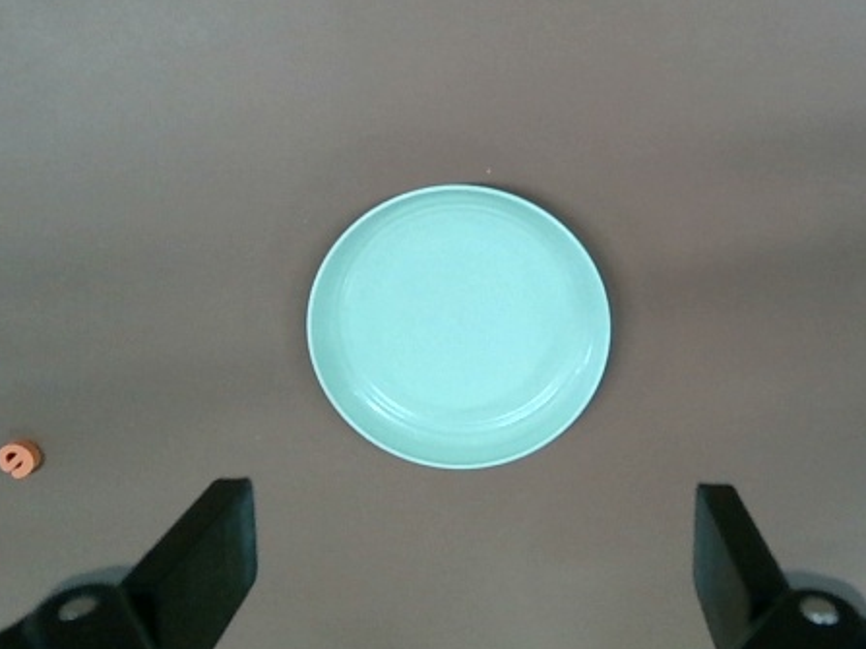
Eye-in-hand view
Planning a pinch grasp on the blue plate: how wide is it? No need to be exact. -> 196 millimeters
